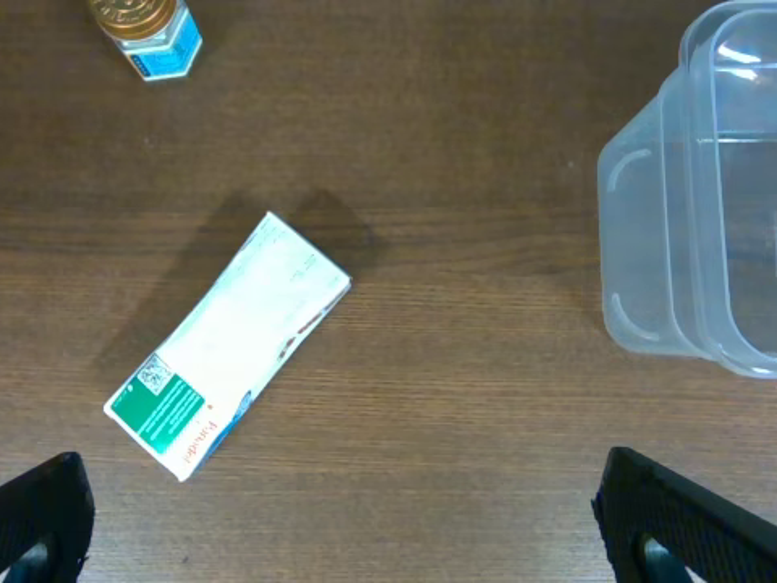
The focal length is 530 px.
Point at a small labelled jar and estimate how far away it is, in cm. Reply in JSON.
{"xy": [151, 31], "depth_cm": 25.1}
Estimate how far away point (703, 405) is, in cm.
26.2
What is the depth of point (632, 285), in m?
0.229
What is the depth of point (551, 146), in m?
0.281
